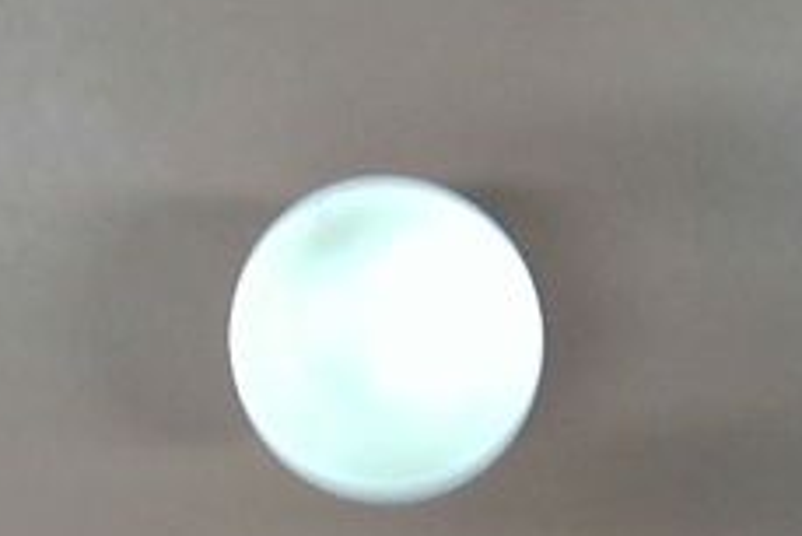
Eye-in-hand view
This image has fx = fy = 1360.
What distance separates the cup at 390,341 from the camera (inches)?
13.6 inches.
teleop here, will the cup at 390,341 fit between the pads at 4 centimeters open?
No.
